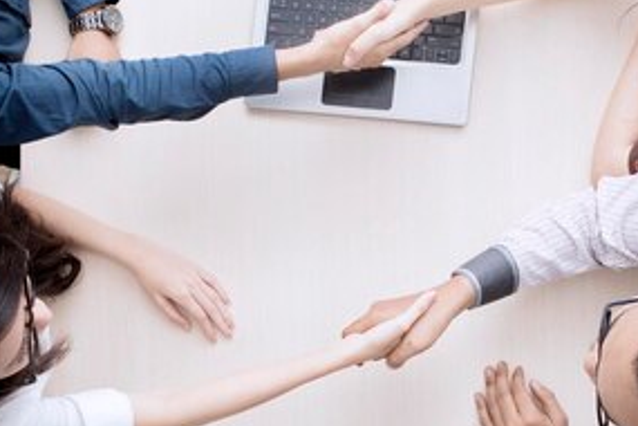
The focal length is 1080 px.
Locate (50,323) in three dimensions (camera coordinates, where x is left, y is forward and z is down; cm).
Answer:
(33, 135, 14)

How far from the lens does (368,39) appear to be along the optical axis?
1291 millimetres

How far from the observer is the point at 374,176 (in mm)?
1365

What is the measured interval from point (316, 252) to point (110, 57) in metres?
0.35

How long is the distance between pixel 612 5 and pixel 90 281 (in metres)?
0.76

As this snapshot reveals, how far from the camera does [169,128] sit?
1.38m

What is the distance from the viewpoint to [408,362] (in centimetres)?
135

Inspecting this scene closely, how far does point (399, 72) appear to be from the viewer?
137cm

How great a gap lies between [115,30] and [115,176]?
0.18 meters

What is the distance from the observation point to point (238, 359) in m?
1.35

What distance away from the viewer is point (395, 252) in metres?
1.36

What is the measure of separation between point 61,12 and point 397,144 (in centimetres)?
46

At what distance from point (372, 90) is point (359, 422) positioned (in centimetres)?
42

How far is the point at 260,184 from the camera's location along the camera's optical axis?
137 centimetres

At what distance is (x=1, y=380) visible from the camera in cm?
123

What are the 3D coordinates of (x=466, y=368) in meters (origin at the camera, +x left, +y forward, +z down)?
(-0.19, 1.35, 0.20)

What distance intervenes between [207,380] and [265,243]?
0.60 ft

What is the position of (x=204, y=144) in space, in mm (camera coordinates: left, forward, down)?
(144, 1379, -87)
